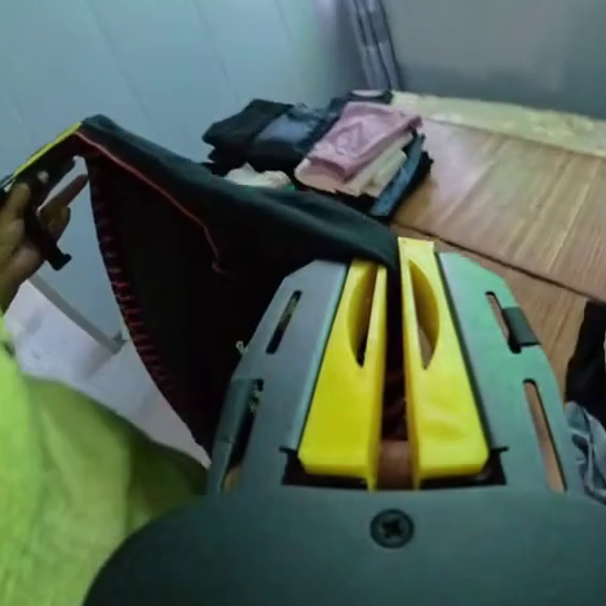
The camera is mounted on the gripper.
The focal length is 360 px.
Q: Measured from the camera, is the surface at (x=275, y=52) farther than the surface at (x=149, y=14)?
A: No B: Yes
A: B
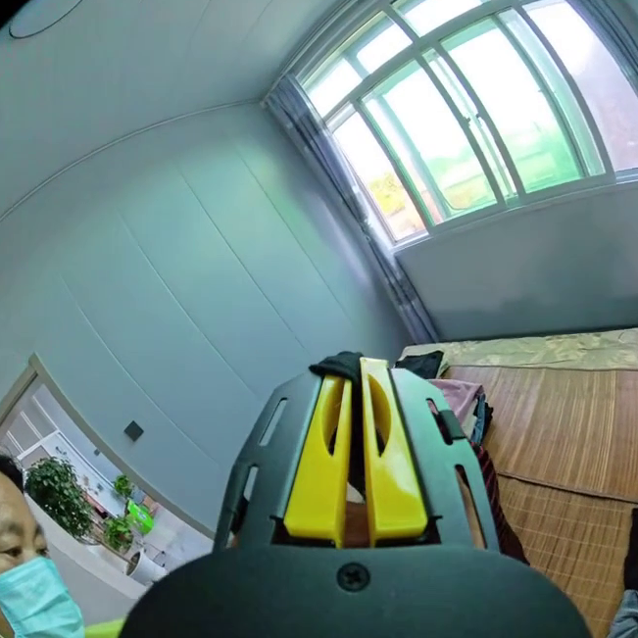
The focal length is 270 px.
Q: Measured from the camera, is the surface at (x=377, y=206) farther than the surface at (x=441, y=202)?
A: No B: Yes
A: B
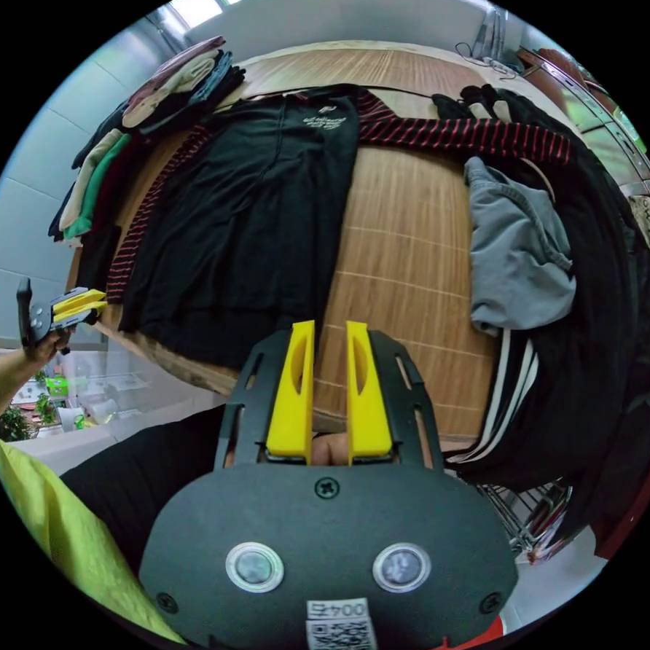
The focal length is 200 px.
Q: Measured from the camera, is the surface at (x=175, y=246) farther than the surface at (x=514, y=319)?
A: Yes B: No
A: A
